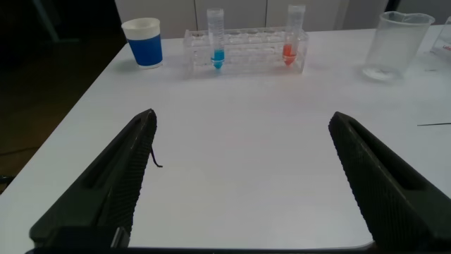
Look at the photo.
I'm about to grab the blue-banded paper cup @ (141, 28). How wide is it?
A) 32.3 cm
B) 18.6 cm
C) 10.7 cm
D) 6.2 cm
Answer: D
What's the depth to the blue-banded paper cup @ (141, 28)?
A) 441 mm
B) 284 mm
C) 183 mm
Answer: A
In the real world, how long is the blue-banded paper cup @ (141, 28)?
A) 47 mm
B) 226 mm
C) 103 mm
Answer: C
